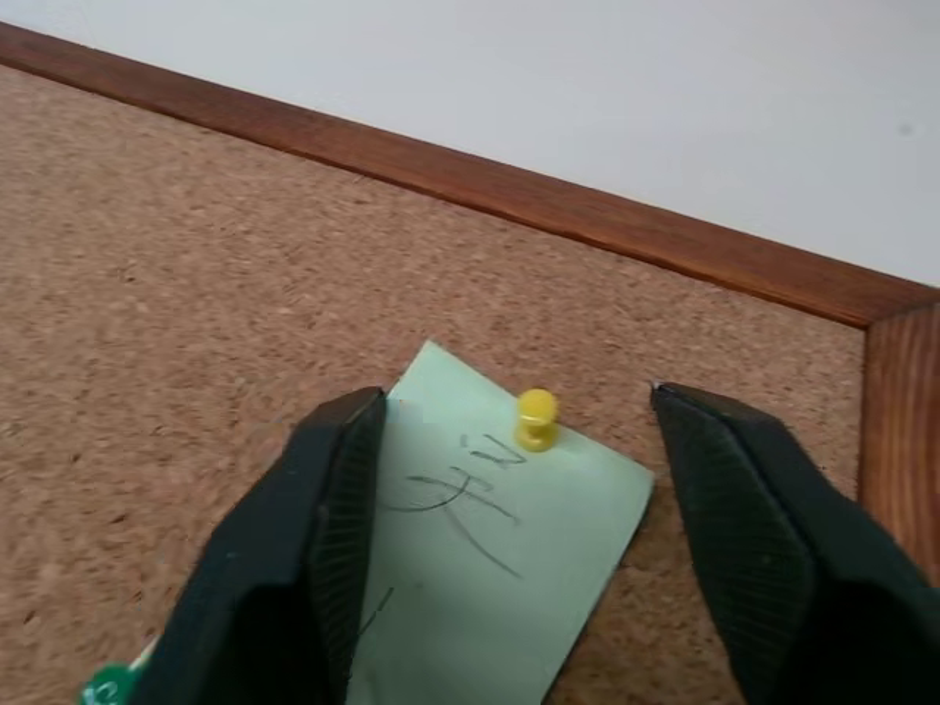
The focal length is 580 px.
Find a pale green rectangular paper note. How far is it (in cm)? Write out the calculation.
Location: (488, 579)
Edge pixels: (376, 515), (581, 628)
Size in pixels = sqrt((581 - 376)^2 + (628 - 515)^2) = 234 px
Physical size ≈ 3.6 cm
Distance = focal length * physical size / size in pixels = 580 * 3.6 / 234 = 8.9 cm
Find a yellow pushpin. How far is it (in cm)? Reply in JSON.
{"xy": [536, 429], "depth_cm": 9.7}
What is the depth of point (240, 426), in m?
0.105
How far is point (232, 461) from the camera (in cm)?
10.1
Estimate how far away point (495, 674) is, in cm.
8.1
